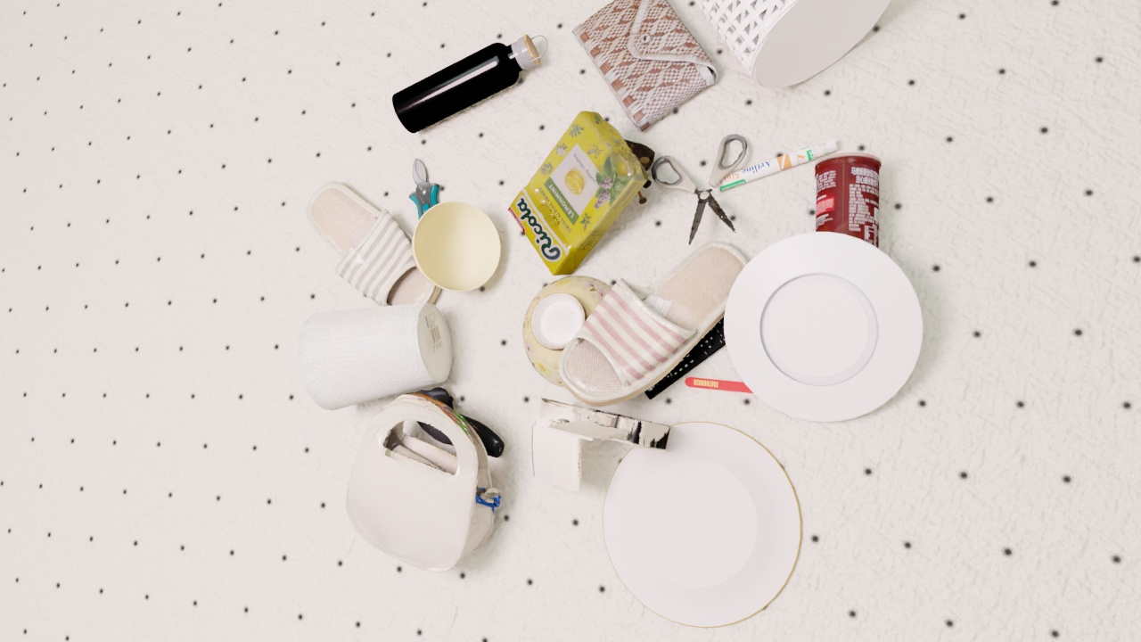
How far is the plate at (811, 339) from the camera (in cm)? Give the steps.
Opposite edges: (723, 324), (923, 324)
Physical size parallel to the image plane: about 21.6 cm
Apparent size = 923 - 723 = 200 px
Focal length: about 820 px
Depth = focal length * physical size / apparent size = 820 * 21.6 / 200 = 88.6 cm
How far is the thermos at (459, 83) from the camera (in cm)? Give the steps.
Opposite edges: (398, 117), (547, 42)
Physical size parallel to the image plane: about 23.2 cm
Apparent size = sqrt((547 - 398)^2 + (117 - 42)^2) = 167 px
Depth = focal length * physical size / apparent size = 820 * 23.2 / 167 = 113.9 cm
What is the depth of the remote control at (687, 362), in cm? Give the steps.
Opposite edges: (647, 398), (724, 325)
Physical size parallel to the image plane: about 12.6 cm
Apparent size = sqrt((724 - 647)^2 + (398 - 325)^2) = 106 px
Depth = focal length * physical size / apparent size = 820 * 12.6 / 106 = 97.5 cm
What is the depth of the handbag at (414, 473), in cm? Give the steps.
Opposite edges: (423, 395), (423, 569)
Physical size parallel to the image plane: about 21.7 cm
Apparent size = 569 - 395 = 174 px
Depth = focal length * physical size / apparent size = 820 * 21.7 / 174 = 102.3 cm
